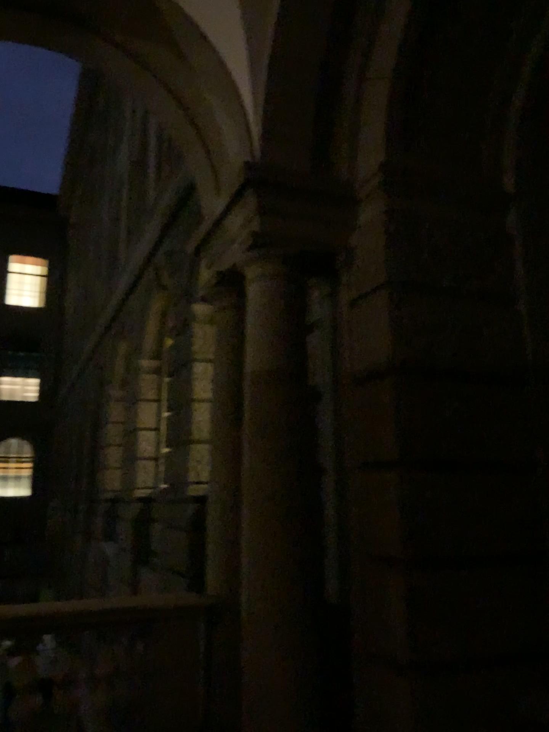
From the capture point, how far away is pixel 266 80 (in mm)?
3744

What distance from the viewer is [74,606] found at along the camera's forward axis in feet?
11.4

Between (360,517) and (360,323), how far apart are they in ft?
3.74

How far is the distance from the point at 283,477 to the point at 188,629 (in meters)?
1.20

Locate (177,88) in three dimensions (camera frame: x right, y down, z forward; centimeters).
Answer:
(-69, -194, 442)

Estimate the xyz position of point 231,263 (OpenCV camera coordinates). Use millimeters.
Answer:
(-285, -648, 4176)

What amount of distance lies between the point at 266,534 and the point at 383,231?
6.10 ft

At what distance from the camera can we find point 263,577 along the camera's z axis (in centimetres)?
327

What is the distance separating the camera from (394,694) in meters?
3.08

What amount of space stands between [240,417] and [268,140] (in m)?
1.76

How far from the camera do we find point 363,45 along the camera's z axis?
392cm

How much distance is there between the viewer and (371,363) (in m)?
3.57

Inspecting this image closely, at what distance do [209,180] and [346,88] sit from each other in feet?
3.80

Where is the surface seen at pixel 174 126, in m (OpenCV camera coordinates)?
(-0.76, -1.78, 4.70)

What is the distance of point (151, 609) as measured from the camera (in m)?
3.63

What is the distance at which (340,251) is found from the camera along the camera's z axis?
12.8 feet

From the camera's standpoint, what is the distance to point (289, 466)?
343 centimetres
